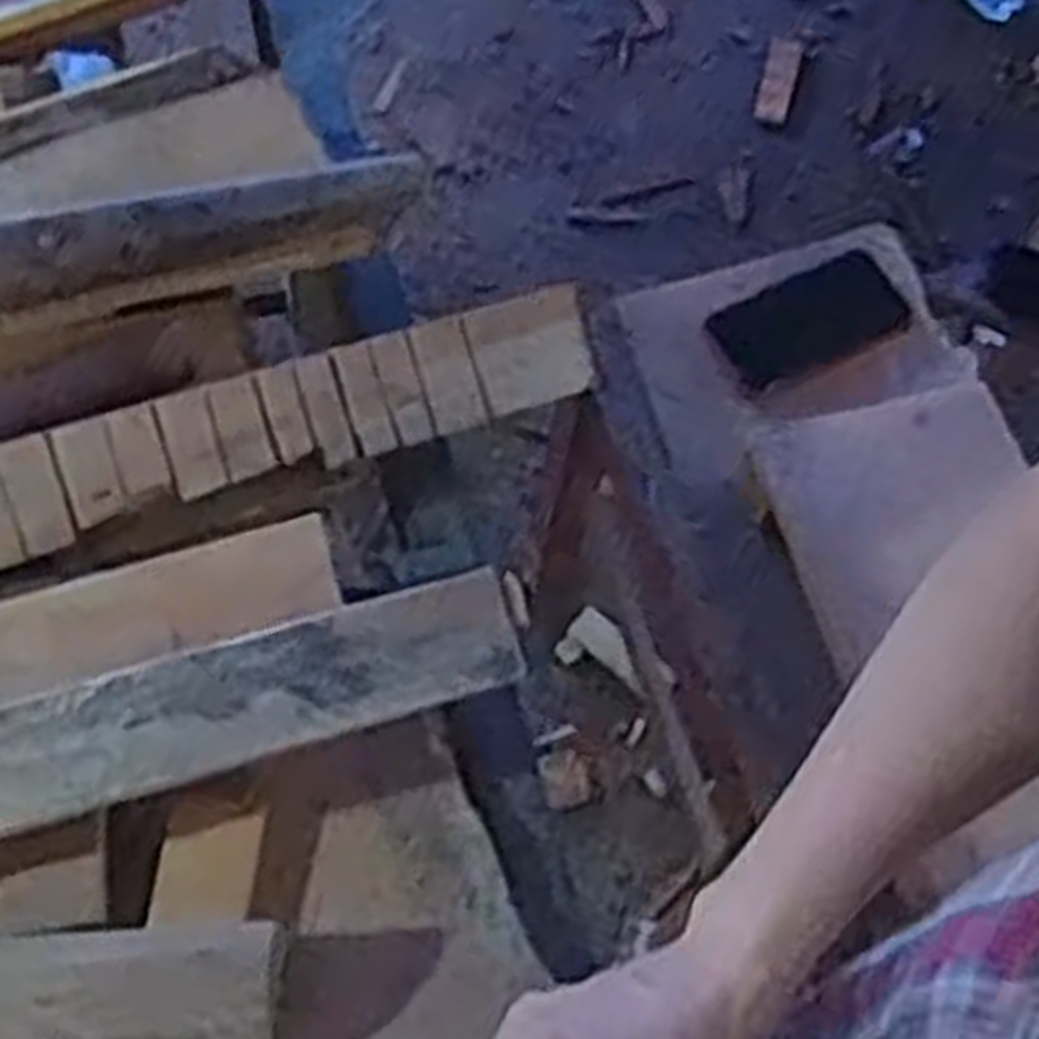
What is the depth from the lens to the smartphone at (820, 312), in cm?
109.7
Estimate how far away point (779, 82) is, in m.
1.774
